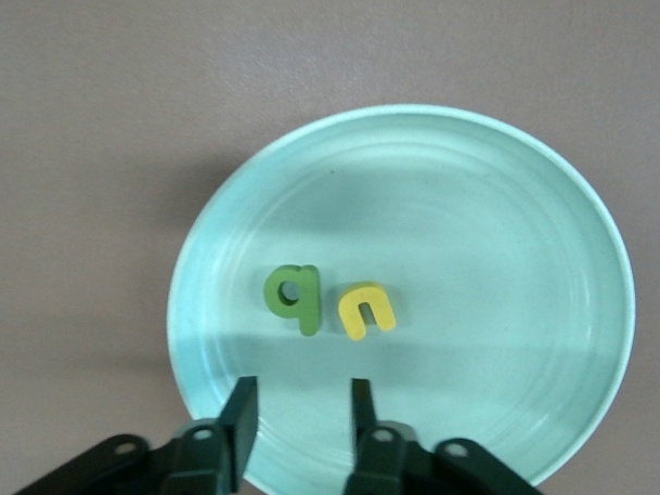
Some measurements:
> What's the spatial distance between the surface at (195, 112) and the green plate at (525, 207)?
~14.6 cm
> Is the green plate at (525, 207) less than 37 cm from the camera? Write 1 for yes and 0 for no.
1
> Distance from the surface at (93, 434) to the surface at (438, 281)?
I'd say 20.1 cm.
